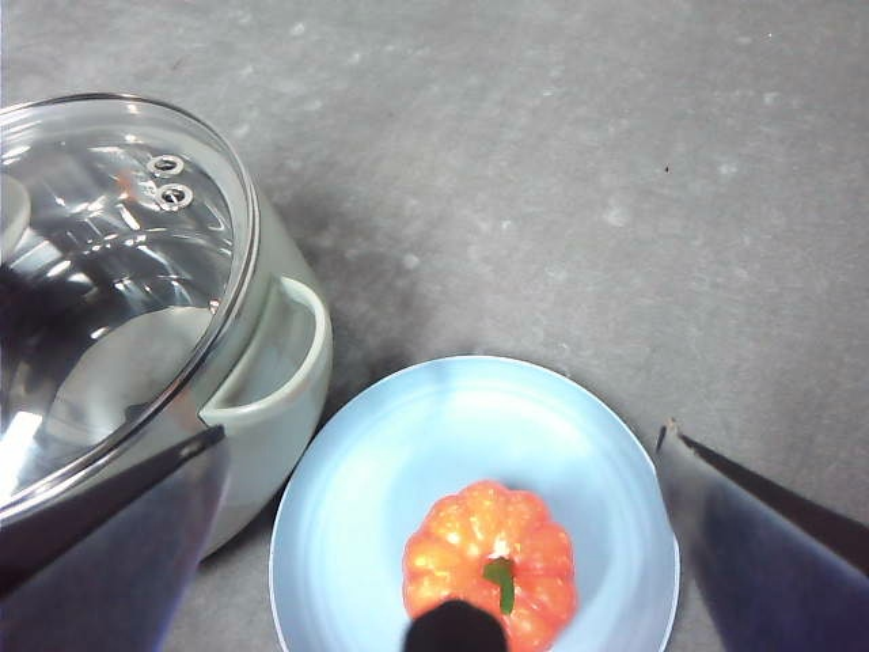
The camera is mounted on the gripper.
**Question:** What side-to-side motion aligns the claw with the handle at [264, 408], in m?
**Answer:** 0.072m to the left

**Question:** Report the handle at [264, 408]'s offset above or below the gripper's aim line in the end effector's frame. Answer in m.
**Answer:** 0.047m down

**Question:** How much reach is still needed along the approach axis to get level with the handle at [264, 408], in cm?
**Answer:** 10.0cm

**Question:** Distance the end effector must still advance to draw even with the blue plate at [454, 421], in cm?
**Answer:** 19.6cm

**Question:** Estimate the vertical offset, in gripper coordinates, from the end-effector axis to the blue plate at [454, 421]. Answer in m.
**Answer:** 0.109m down

